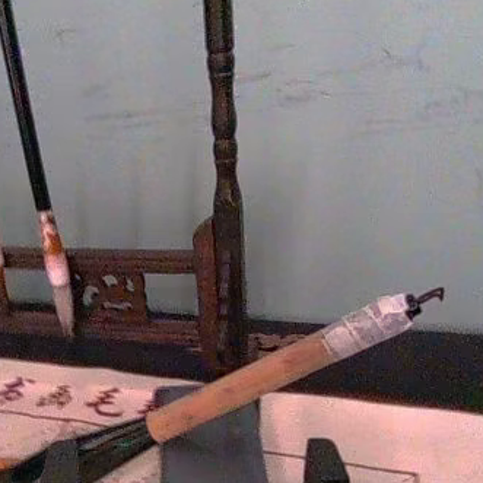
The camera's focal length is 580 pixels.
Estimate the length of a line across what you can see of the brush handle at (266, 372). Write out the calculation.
Physical span: about 11.5 cm
Opposite edges: (148, 427), (411, 306)
Span in pixels = sqrt((411 - 148)^2 + (427 - 306)^2) = 289 px
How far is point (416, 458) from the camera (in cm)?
30.1
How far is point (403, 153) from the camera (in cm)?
36.6
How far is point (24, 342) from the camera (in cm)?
45.0
